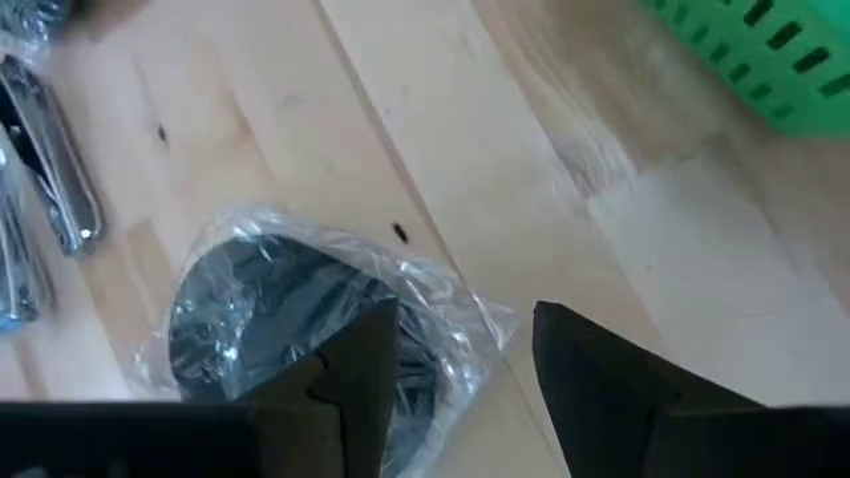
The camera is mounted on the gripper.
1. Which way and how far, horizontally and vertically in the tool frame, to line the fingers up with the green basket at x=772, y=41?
You'd move 2.5 in to the right and 2.5 in up.
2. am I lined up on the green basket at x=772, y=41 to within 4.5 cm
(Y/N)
N
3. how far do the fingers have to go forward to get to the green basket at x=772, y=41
Close to 0.2 in.
